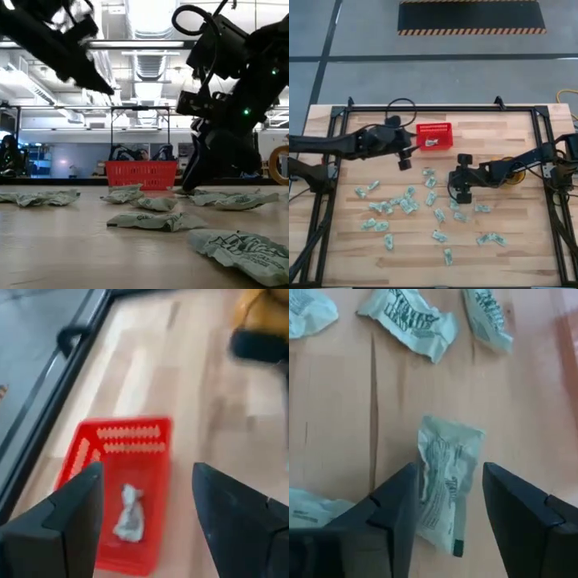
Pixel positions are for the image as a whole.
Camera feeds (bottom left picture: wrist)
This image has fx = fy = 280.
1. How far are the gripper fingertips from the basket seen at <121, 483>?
Distance is 218 millimeters.
